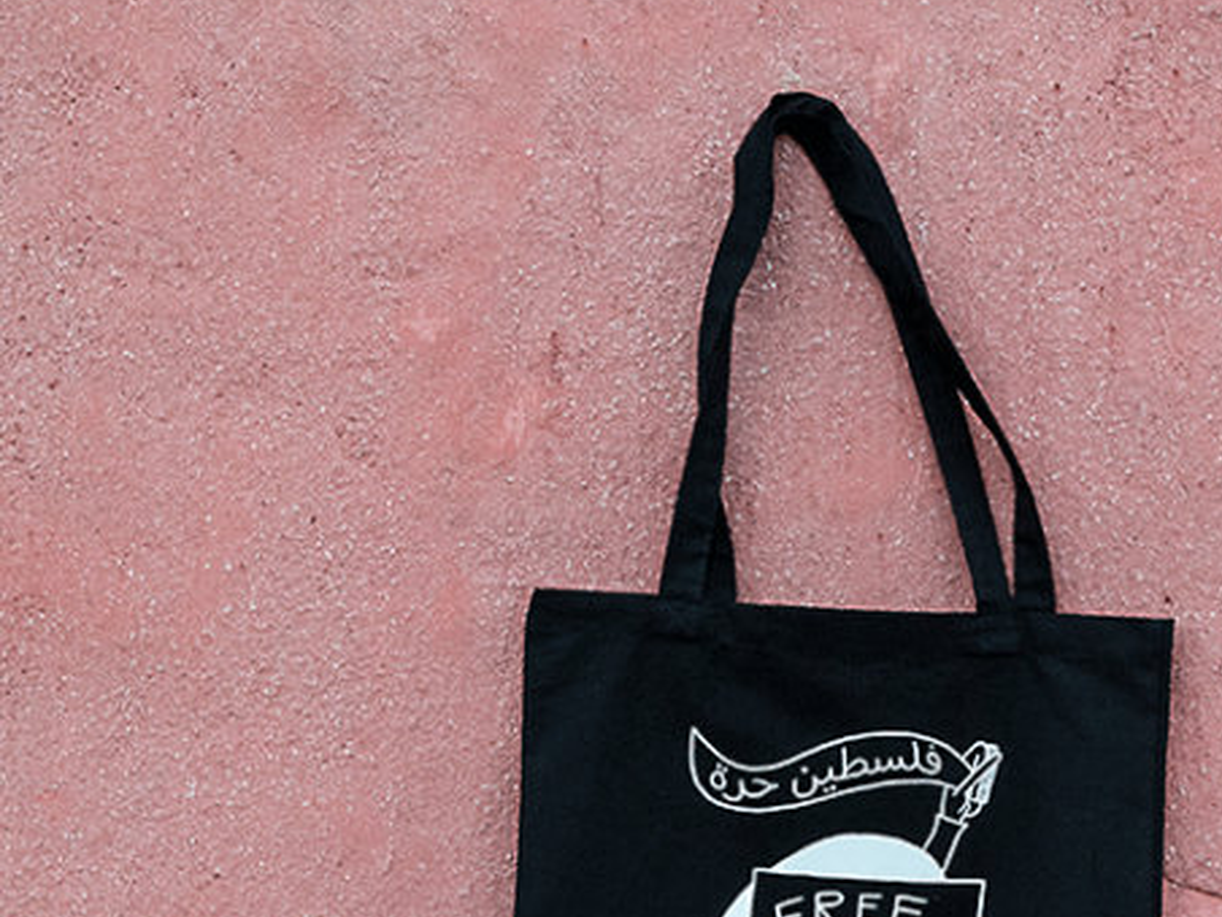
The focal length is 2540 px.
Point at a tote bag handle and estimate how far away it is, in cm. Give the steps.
Pixel: (920, 350)
Edges: (763, 112), (980, 609)
Size in the image = sqrt((980 - 763)^2 + (609 - 112)^2) = 542 px
True size ≈ 31.1 cm
Depth = focal length * true size / size in the image = 2540 * 31.1 / 542 = 145.7 cm
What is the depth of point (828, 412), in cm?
148.3
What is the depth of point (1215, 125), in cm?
148.7
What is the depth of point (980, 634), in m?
1.449
